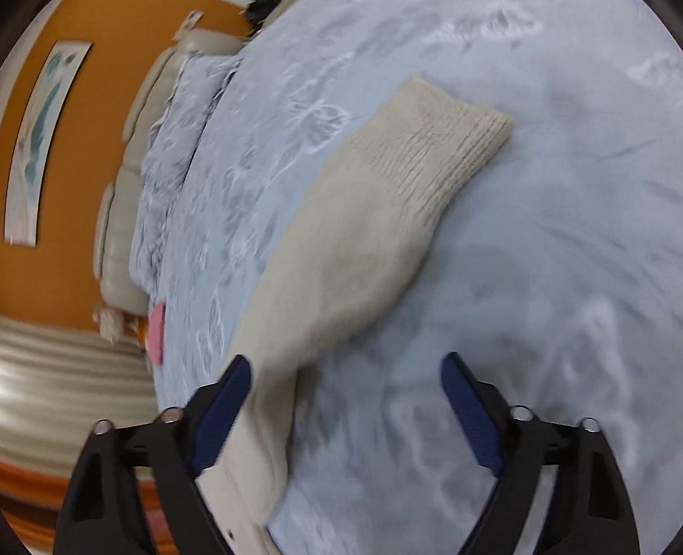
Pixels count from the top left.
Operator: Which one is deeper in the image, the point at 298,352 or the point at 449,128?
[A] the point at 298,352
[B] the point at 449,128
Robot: A
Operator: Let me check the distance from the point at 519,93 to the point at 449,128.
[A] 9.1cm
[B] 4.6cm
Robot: B
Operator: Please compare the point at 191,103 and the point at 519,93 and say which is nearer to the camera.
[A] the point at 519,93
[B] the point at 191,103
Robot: A
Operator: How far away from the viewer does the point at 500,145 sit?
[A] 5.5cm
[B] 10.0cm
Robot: B
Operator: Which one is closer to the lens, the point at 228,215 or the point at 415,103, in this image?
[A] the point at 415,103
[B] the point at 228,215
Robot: A
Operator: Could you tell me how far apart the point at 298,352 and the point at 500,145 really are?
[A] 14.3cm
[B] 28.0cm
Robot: A
